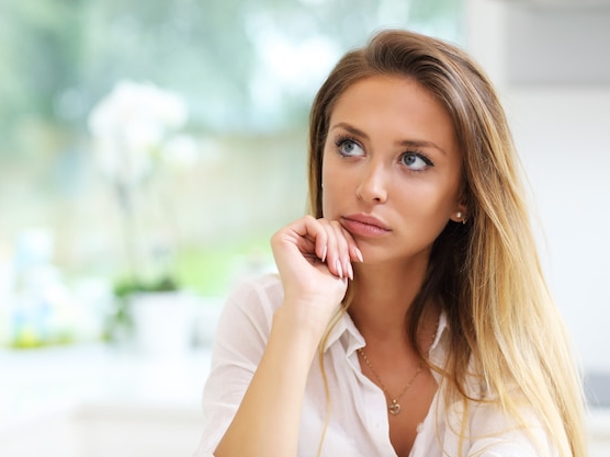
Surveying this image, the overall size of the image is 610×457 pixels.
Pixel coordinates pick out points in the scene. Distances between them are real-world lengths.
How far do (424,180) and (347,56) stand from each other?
298 millimetres

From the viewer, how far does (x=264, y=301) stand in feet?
5.71

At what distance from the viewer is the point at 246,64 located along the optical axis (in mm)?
3074

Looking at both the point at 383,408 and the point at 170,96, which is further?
the point at 170,96

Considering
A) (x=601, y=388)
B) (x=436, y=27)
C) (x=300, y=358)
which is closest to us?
(x=300, y=358)

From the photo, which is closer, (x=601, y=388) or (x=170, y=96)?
(x=601, y=388)

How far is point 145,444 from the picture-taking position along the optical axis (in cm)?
227

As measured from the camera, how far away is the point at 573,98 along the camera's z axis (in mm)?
2443

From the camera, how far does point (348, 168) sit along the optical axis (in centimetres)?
160

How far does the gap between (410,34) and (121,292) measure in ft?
5.07

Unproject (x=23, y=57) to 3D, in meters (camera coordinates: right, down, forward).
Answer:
(-0.93, -0.57, 3.17)

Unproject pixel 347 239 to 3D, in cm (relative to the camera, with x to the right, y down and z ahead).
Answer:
(7, 2, 160)

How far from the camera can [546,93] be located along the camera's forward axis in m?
2.44

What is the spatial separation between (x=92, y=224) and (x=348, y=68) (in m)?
1.70

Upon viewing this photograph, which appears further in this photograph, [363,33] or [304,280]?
[363,33]

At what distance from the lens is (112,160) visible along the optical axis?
2.97m

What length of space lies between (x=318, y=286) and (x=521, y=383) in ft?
1.24

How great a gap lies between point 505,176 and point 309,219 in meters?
0.35

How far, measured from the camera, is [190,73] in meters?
3.12

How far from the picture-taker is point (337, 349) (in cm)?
173

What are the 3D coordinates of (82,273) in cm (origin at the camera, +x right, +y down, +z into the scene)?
(-74, 15, 319)

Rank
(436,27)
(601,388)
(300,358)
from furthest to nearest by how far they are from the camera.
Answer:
(436,27) → (601,388) → (300,358)

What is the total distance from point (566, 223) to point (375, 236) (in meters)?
1.04
